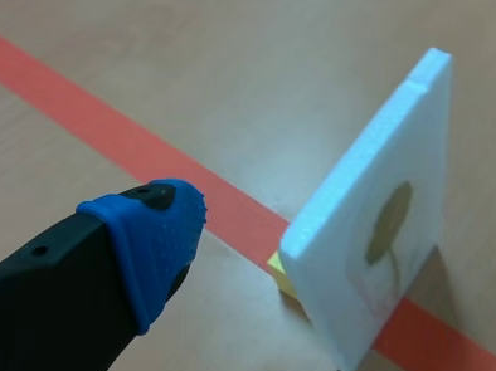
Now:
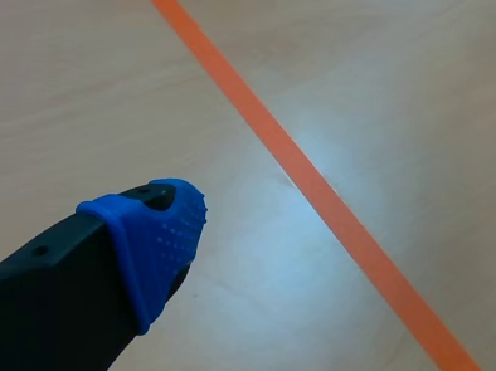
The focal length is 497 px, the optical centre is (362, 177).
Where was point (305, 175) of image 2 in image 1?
[246, 223]
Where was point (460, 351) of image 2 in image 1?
out of view
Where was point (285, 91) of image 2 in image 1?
[171, 89]
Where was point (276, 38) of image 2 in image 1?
[134, 13]
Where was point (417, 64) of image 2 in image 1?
out of view
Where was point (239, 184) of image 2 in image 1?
hidden
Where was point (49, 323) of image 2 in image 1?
on the gripper
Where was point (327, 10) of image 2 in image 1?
out of view
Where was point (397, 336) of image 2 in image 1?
out of view
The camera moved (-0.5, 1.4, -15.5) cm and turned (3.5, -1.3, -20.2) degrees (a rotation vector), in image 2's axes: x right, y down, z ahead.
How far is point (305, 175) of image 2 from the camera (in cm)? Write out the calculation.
Match in image 1: (246, 223)
Lens distortion: small
Corrected for the turn = (246, 223) rotated by (-3.5, 1.3, 20.2) degrees = (243, 212)
Parallax in x = 243 - 305 = -62 px
Pixels from centre = 243 - 362 = -119 px
Depth = (focal length * move right - pixels from centre * move ahead) / parallax = (497 * (-0.5) - (-119) * (-15.5)) / (-62) = (-248.5 - 1844.5) / (-62) = -2093 / (-62) = 33.8 cm
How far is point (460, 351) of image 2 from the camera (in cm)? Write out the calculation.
Match in image 1: out of view, so can't triangulate
Estimated depth: about 28.5 cm
